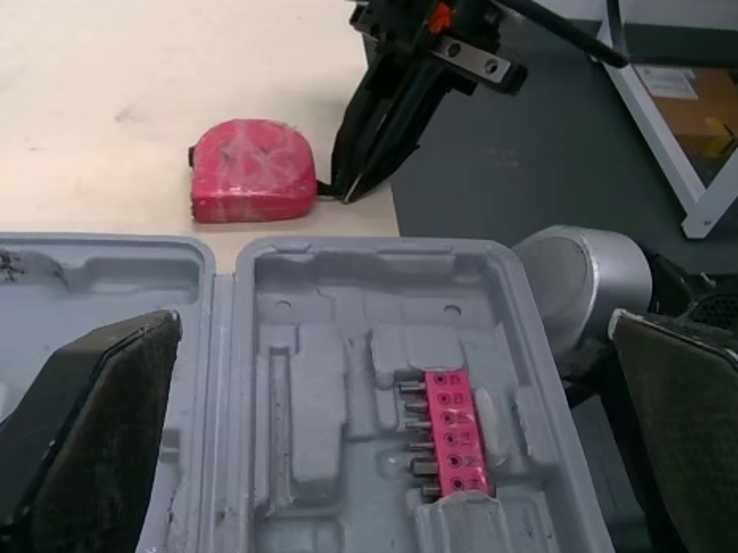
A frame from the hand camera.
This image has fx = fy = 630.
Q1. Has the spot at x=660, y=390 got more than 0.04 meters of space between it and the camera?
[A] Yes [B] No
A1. [A]

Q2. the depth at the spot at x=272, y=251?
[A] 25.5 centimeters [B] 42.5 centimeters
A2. [A]

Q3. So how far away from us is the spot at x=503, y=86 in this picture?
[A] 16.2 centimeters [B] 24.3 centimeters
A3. [B]

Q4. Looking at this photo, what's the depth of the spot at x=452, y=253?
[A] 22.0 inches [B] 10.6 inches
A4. [B]

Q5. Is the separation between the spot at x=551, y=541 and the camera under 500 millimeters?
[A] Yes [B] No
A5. [A]

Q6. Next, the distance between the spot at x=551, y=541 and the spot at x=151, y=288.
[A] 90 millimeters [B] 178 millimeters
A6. [B]

